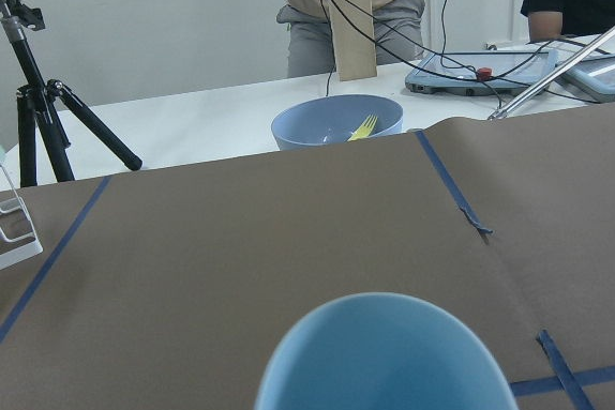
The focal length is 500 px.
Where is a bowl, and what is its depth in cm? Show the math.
Position in the image: (325, 120)
Endpoints: (271, 128), (401, 109)
Size in pixels = sqrt((401 - 271)**2 + (128 - 109)**2) = 131 px
True size ~ 19.6 cm
Distance = focal length * true size / size in pixels = 500 * 19.6 / 131 = 74.8 cm
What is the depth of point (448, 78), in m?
1.028
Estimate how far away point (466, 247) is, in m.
0.422
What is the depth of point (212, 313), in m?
0.388
